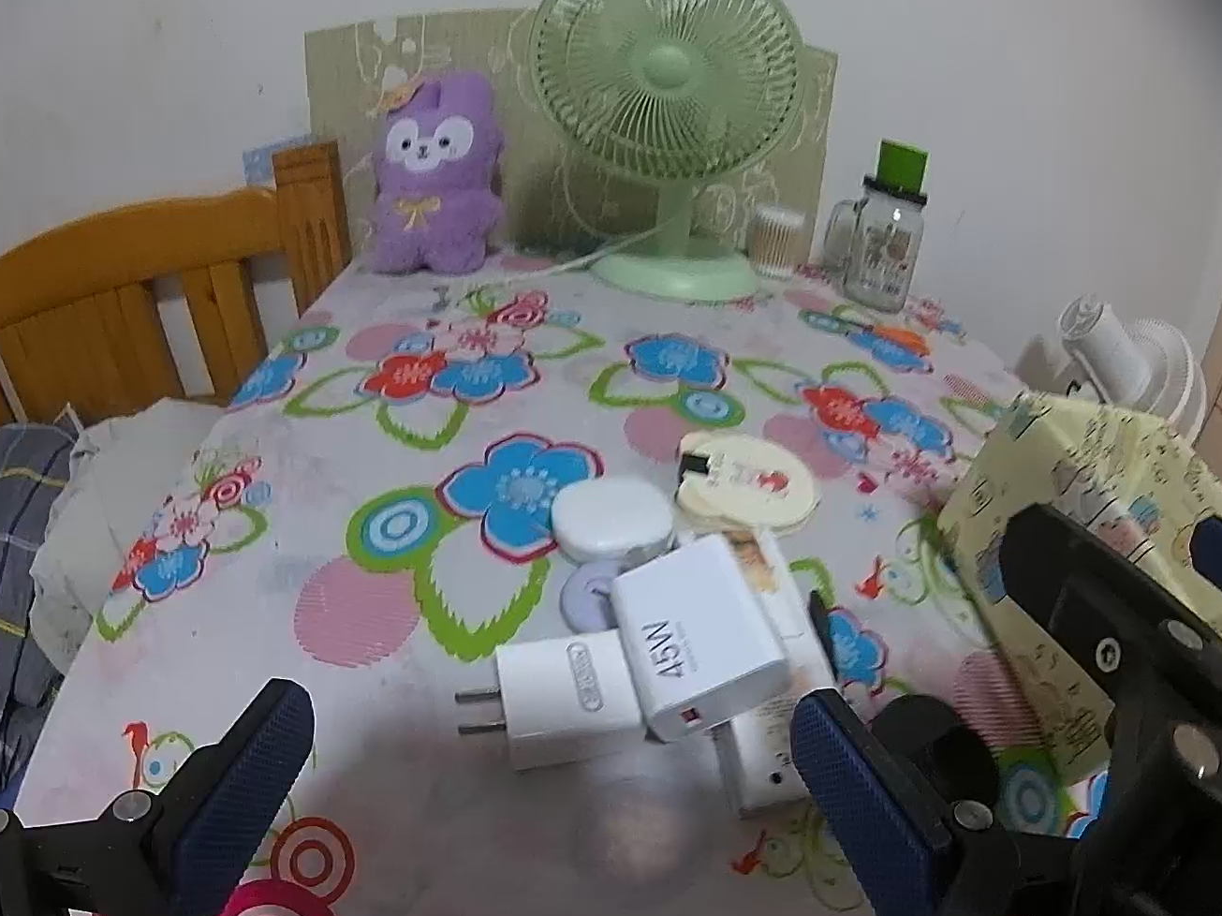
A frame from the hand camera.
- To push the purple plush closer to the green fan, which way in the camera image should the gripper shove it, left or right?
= right
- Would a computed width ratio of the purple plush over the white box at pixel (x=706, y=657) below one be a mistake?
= yes
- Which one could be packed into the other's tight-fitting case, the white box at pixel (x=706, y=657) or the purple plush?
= the white box
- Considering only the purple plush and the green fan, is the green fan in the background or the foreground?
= the foreground
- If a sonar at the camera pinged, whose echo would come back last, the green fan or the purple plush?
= the purple plush
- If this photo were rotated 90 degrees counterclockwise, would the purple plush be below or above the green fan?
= below
